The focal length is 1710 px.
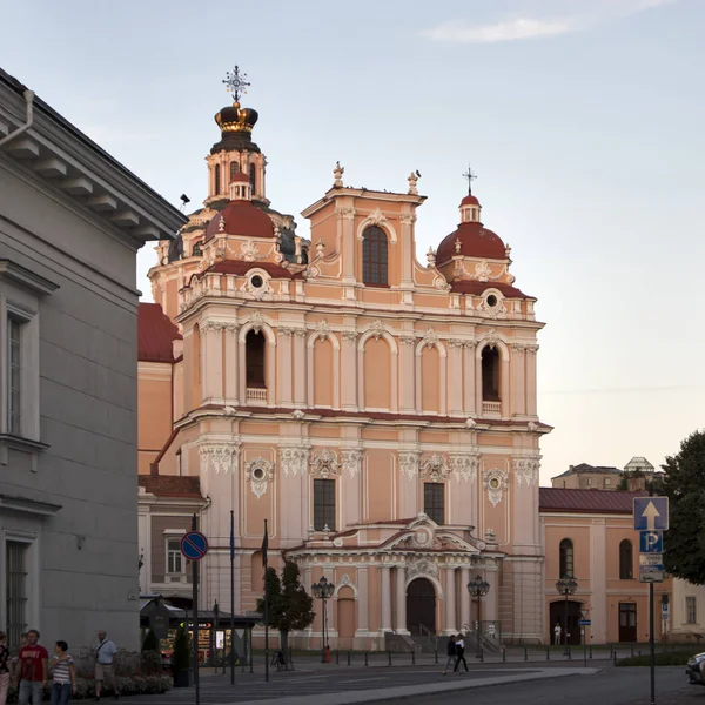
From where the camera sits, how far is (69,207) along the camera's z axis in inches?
1181

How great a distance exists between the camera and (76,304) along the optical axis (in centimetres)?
3059

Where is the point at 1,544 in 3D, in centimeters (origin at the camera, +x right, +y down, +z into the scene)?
(-550, 301, 2678)

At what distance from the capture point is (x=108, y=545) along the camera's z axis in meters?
31.9

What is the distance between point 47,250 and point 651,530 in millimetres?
11418

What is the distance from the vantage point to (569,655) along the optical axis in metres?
75.5

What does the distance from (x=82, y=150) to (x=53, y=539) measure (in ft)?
21.7

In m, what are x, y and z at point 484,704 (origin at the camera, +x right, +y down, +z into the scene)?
(2.73, 7.26, 35.22)

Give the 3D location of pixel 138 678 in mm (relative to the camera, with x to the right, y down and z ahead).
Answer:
(-4363, 6634, 34750)

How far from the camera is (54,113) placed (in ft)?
89.9

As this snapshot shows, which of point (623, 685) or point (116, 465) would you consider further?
point (623, 685)

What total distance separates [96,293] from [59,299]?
6.74 feet

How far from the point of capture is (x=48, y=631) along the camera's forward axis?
94.7 feet

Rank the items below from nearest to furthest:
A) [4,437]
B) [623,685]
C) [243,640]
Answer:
[4,437] → [623,685] → [243,640]

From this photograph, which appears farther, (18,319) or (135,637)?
(135,637)

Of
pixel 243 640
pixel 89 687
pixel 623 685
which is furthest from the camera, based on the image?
pixel 243 640

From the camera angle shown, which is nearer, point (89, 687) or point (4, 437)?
point (4, 437)

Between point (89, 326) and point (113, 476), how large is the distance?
304cm

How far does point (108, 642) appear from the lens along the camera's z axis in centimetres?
3017

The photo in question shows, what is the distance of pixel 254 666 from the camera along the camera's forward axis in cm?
6775

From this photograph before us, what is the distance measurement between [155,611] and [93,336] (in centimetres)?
1873

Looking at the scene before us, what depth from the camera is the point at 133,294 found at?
3369 cm

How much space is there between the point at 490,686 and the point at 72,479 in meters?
18.3
